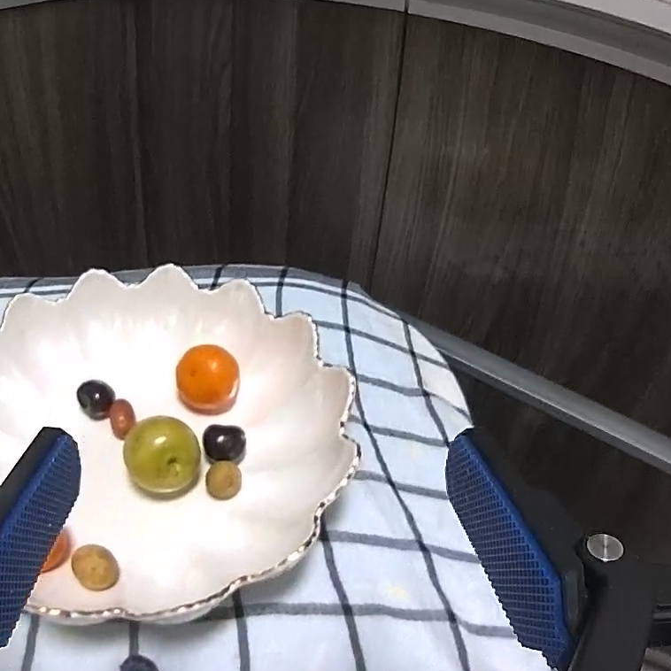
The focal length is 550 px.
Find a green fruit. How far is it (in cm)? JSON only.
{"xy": [158, 451], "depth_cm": 30.8}
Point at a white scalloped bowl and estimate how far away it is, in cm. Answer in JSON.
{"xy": [188, 551], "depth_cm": 29.3}
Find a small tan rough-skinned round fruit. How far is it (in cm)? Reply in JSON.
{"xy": [95, 566], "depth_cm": 25.7}
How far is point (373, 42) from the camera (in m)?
0.462
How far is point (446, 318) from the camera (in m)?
0.540
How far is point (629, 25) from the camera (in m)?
0.306
